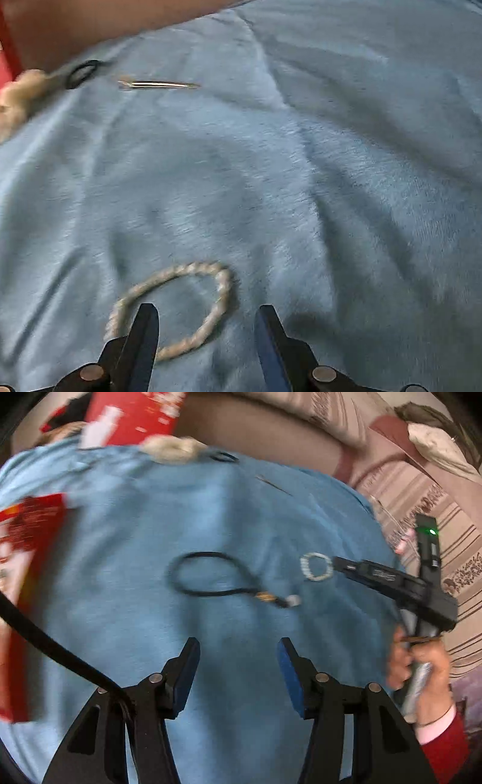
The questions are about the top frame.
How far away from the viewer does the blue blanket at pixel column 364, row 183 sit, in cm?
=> 15.3 cm
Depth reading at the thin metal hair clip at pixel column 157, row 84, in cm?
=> 26.0 cm
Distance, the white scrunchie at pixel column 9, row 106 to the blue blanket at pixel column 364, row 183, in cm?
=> 35.8 cm
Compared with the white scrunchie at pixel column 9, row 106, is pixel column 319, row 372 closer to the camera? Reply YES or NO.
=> YES
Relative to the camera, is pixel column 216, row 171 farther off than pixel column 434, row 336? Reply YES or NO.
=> YES
